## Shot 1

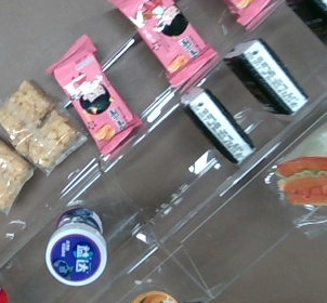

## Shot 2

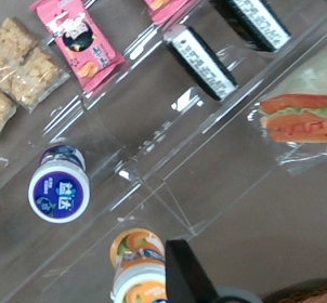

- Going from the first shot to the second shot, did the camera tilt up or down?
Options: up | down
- down
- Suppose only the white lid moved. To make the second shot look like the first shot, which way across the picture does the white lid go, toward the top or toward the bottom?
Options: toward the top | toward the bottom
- toward the bottom
